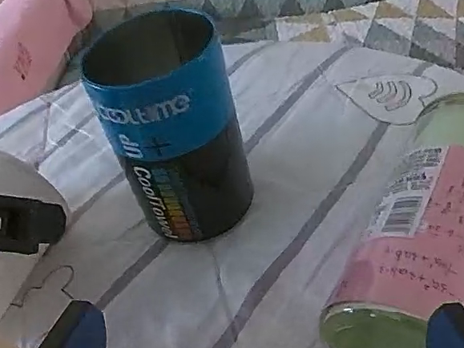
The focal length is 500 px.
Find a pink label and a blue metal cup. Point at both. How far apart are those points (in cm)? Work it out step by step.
Pink label: pixel (439, 238), depth ~ 17.0 cm
Blue metal cup: pixel (181, 191), depth ~ 23.4 cm
Gap across the image ~ 10.4 cm
Depth gap = 23.4 - 17.0 = 6.4 cm
Total distance = sqrt(gap across the image**2 + depth gap**2) = sqrt(10.4**2 + 6.4**2) = 12.2 cm
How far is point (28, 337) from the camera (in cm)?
22.8
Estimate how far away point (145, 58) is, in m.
0.235
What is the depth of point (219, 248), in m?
0.258
